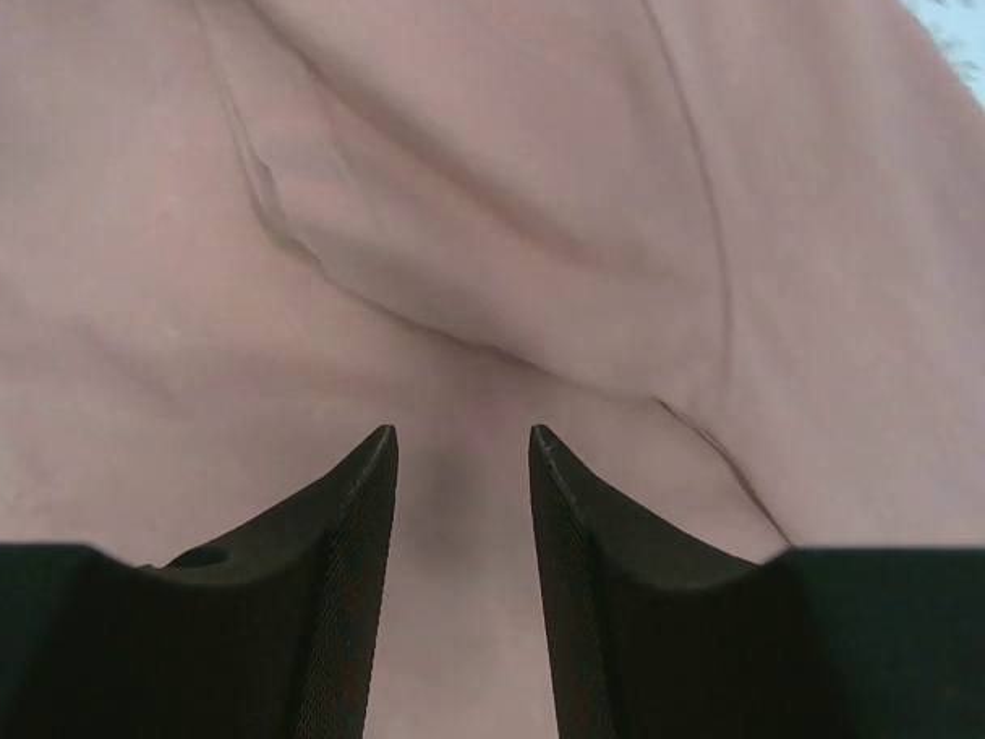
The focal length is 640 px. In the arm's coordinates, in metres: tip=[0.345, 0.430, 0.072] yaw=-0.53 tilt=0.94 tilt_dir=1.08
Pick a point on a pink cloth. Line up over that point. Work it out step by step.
Pink cloth: at (277, 208)
Going straight down, the gripper lands at: (471, 430)
Error right in the picture ≈ -0.060 m
Error up in the picture ≈ 0.069 m
Picture right, in the arm's axes = (cos(yaw), sin(yaw)) = (cos(-0.53), sin(-0.53)) = (0.863, -0.506)
Picture up, in the arm's axes = (-sin(yaw), cos(yaw)) = (0.506, 0.863)
Move = error right × picture right + error up × picture up = -0.060 × (0.863, -0.506) + 0.069 × (0.506, 0.863) = (-0.017, 0.090) m
Goal = tip + move = (0.345, 0.430) + (-0.017, 0.090) = (0.328, 0.520) m
Length of the move = √((-0.017)² + 0.090²) = 0.092 m
Lined up before moving (within 0.02 m)? 0.092 ≥ 0.02, so no
